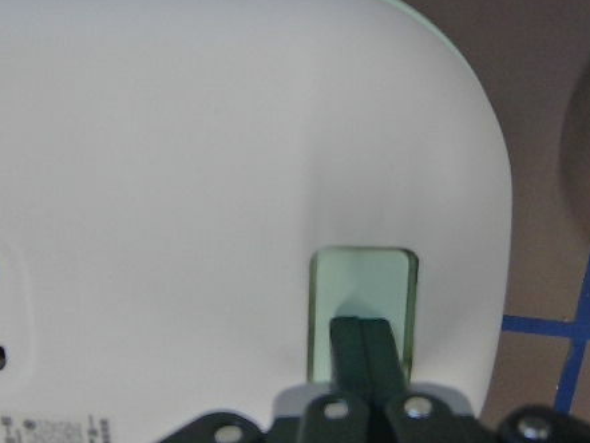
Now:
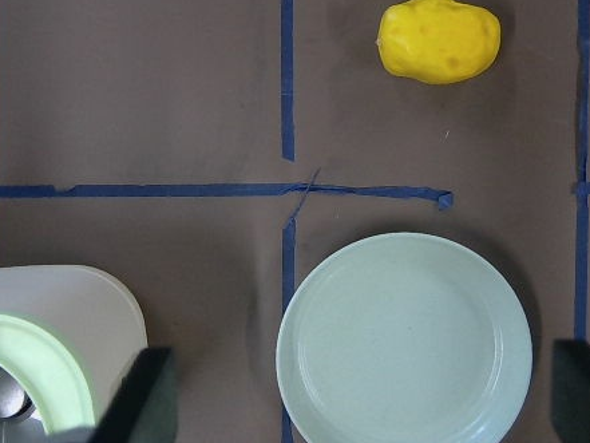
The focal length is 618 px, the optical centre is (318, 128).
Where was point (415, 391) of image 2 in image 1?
out of view
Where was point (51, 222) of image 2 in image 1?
out of view
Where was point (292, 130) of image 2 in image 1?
out of view
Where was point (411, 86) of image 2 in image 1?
out of view
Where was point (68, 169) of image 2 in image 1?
out of view
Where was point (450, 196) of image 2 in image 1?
out of view
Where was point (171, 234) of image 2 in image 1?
out of view
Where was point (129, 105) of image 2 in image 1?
out of view
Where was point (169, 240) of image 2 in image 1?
out of view
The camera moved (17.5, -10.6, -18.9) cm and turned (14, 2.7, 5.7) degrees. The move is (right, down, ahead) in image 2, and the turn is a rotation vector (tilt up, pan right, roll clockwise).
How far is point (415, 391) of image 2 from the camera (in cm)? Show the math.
Match in image 1: out of view, so can't triangulate
Depth ≈ 50.1 cm
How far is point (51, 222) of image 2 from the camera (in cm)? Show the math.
Match in image 1: out of view, so can't triangulate
Depth ≈ 50.5 cm
